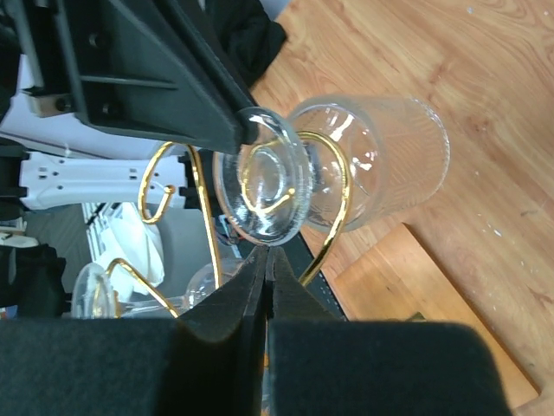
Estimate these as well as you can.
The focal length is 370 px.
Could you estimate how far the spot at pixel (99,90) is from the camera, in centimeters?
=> approx. 16.9 centimeters
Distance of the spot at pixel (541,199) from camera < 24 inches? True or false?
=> true
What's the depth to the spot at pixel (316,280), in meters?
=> approx. 0.533 meters
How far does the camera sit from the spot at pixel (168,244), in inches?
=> approx. 30.7 inches
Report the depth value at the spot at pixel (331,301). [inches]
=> approx. 20.1 inches
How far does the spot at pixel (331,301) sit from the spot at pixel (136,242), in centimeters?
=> approx. 47.3 centimeters
